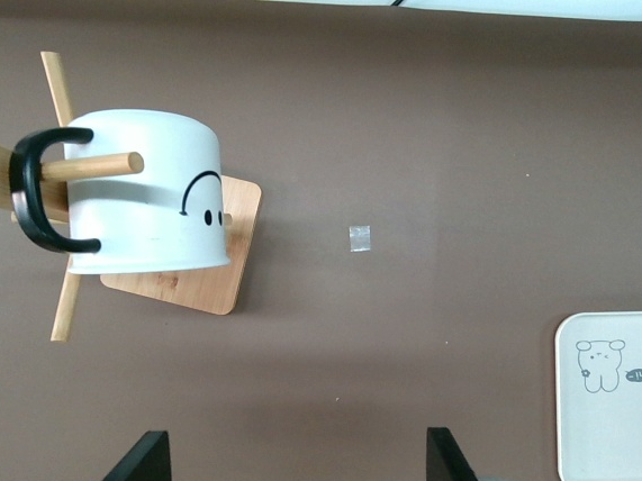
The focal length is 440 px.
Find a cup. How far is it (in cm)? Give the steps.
Pixel: (153, 219)
Opposite edges: (12, 199), (221, 184)
Span in the image = √((221 − 12)² + (199 − 184)²) = 210 px
Actual span ≈ 10.6 cm
Distance from the camera = focal length × actual span / span in the image = 440 × 10.6 / 210 = 22.2 cm
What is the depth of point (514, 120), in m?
0.523
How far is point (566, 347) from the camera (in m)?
0.518
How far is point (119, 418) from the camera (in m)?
0.516
